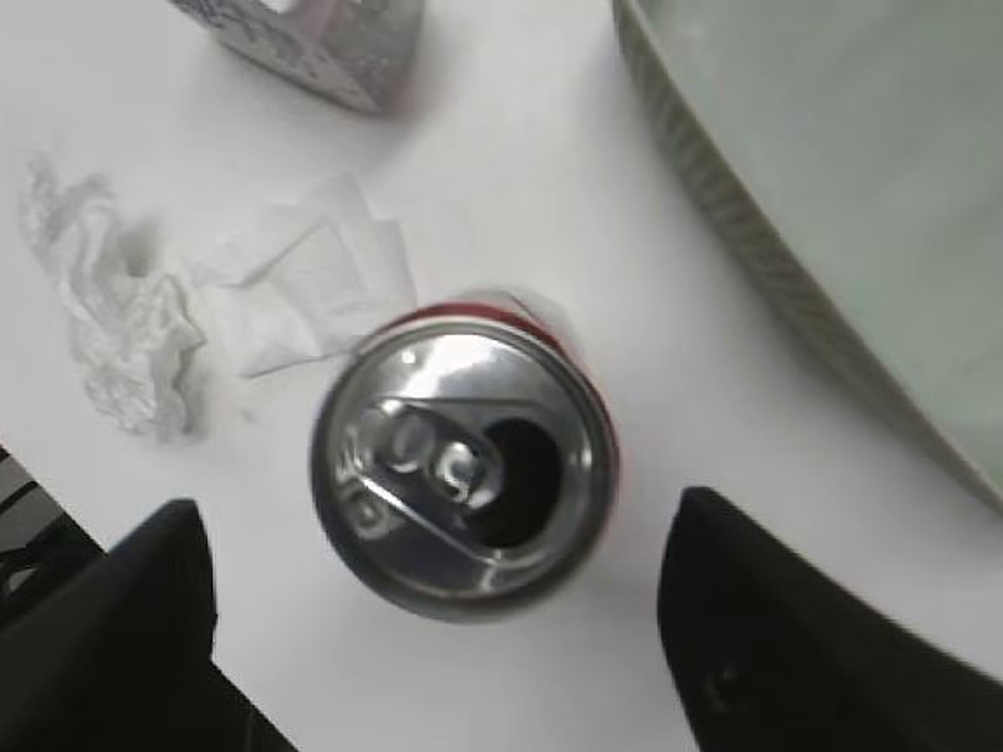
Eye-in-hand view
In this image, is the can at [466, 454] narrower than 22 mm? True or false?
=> false
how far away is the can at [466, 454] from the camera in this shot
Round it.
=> 15 cm, roughly.
